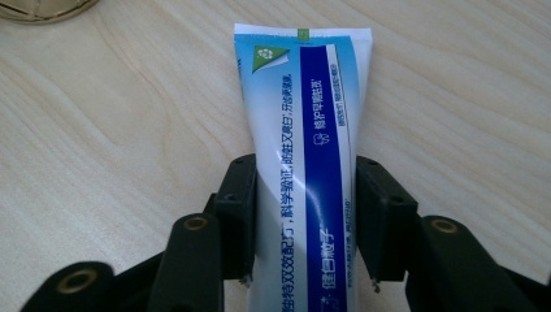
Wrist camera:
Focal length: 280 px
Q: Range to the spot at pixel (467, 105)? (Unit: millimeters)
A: 125 mm
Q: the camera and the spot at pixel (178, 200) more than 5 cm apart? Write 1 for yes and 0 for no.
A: 1
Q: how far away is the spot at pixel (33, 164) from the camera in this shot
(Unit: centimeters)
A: 11.6 cm
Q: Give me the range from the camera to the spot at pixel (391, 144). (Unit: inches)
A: 4.7 in
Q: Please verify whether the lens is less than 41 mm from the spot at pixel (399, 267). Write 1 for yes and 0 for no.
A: 0
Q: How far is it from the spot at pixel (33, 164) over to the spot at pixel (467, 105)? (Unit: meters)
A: 0.188 m
